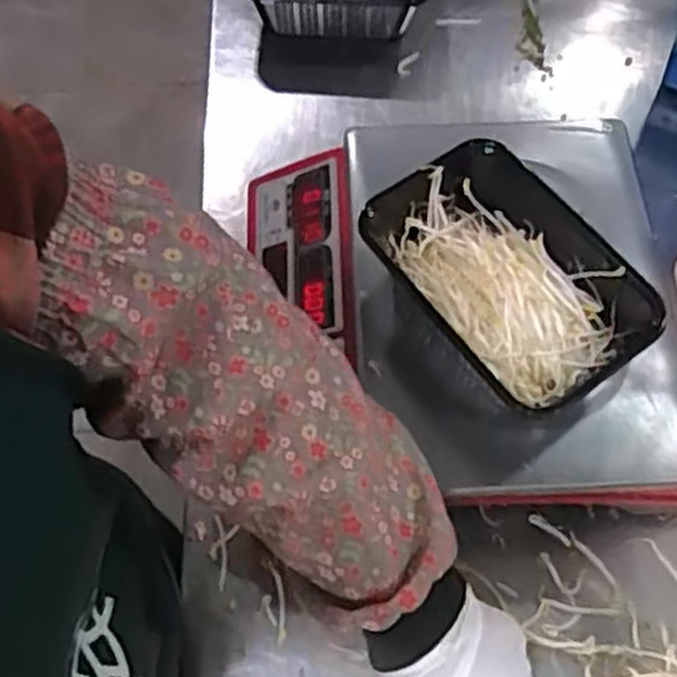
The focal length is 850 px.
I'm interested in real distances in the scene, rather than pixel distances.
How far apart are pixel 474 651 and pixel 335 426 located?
0.143m

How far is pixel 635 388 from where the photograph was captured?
0.575 metres

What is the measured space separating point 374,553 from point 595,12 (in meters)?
0.666

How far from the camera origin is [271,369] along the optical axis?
40.4cm

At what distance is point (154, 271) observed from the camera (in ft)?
1.171

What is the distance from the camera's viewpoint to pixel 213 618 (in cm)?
60.0

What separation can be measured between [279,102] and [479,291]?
379mm

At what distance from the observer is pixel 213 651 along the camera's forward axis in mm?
590

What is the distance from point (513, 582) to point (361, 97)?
0.462 m

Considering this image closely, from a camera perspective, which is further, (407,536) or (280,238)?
(280,238)

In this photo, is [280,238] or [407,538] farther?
[280,238]

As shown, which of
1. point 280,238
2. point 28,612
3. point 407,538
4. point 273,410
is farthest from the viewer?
point 280,238

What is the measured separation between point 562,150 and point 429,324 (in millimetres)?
202

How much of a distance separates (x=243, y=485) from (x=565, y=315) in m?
0.252

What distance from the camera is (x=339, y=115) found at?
82.7cm

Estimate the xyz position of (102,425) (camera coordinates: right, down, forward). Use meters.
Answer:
(-0.116, 0.043, 0.425)

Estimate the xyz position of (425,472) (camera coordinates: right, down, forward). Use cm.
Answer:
(4.7, 7.2, 46.2)

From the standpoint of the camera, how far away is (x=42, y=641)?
325 millimetres

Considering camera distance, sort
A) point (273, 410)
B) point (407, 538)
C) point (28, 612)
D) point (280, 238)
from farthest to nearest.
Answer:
point (280, 238) > point (407, 538) > point (273, 410) > point (28, 612)

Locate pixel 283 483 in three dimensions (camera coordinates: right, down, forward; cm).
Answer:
(-2.7, 7.1, 42.2)

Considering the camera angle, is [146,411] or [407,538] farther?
[407,538]

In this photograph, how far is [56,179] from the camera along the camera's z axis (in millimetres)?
324

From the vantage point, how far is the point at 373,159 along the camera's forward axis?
2.301 feet
